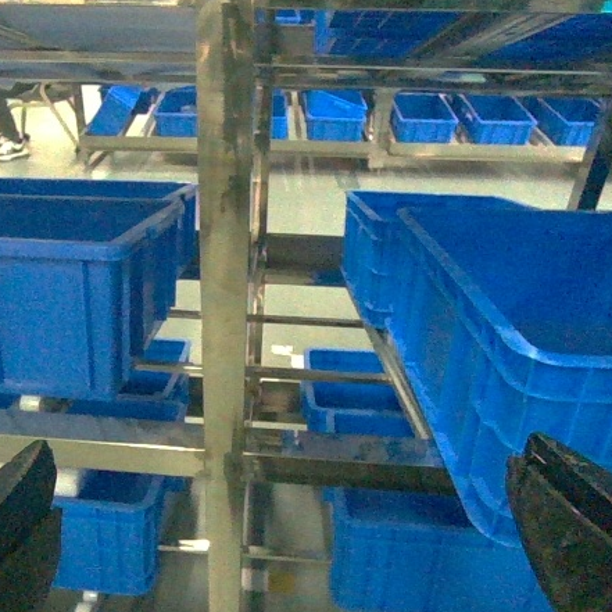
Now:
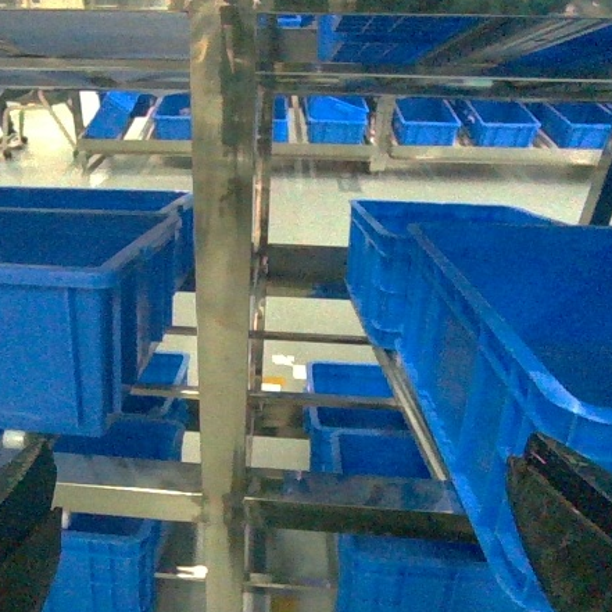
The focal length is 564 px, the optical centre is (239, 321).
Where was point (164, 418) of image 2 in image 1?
[167, 399]
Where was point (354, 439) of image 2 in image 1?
[348, 418]
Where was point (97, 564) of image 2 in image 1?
[104, 530]
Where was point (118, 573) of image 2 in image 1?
[124, 540]
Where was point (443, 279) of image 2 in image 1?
[428, 256]
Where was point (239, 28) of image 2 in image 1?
[240, 23]
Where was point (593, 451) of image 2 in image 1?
[546, 393]
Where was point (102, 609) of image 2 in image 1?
[108, 575]
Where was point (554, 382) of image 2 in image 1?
[518, 335]
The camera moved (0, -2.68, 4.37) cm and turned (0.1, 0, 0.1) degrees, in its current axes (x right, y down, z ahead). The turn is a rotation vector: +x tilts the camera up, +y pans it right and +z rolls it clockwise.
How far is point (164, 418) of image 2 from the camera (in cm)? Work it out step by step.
Same point in image 1: (167, 399)
Lens distortion: small
Corrected for the turn = (167, 399) rotated by (-0.1, 0, -0.1) degrees = (167, 400)
Disparity in y = 400 - 418 = -18 px
Pixels from centre = 400 - 321 = 79 px
Depth = (focal length * move down - pixels from centre * move ahead) / disparity = (564 * (-2.68) - 79 * 4.37) / (-18) = (-1511.52 - 345.23) / (-18) = -1856.75 / (-18) = 103.2 cm
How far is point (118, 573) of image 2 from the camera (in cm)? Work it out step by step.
Same point in image 1: (124, 540)
Lens distortion: small
Corrected for the turn = (124, 540) rotated by (-0.1, 0, -0.1) degrees = (124, 541)
Disparity in y = 541 - 573 = -32 px
Pixels from centre = 541 - 321 = 220 px
Depth = (focal length * move down - pixels from centre * move ahead) / disparity = (564 * (-2.68) - 220 * 4.37) / (-32) = (-1511.52 - 961.4) / (-32) = -2472.92 / (-32) = 77.3 cm
